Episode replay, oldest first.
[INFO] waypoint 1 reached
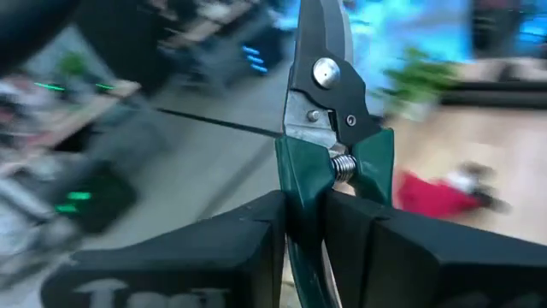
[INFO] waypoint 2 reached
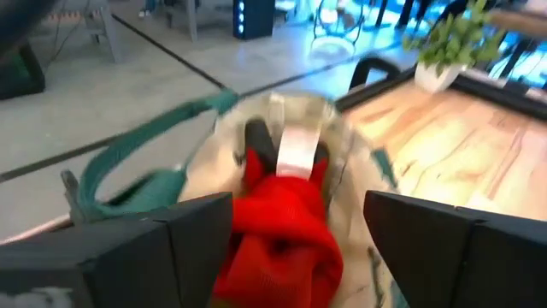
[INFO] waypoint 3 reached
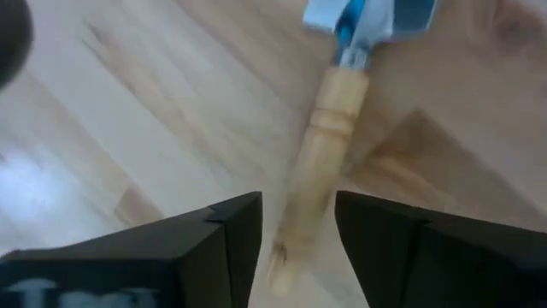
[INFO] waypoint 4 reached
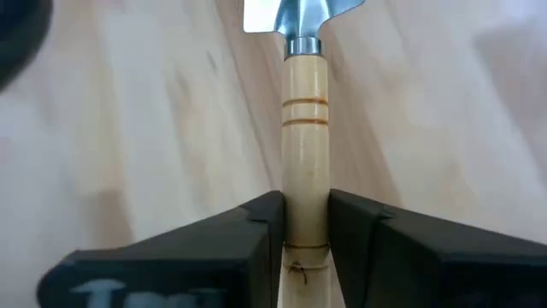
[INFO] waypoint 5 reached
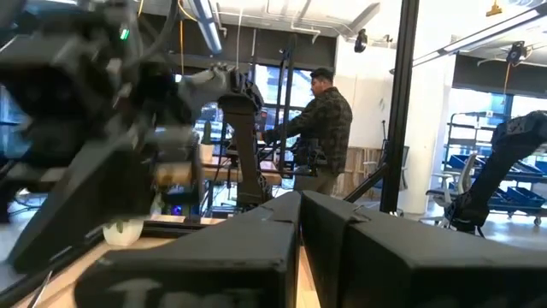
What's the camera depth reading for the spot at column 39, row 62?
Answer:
0.15 metres
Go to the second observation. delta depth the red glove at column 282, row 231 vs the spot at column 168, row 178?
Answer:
0.02 metres
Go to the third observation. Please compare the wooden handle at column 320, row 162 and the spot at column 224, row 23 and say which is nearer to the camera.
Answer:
the wooden handle at column 320, row 162
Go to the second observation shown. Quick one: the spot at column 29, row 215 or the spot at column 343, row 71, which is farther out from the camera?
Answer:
the spot at column 343, row 71
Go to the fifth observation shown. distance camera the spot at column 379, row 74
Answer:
4.23 metres
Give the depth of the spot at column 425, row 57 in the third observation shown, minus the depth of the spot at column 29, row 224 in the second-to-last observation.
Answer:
-0.08 metres
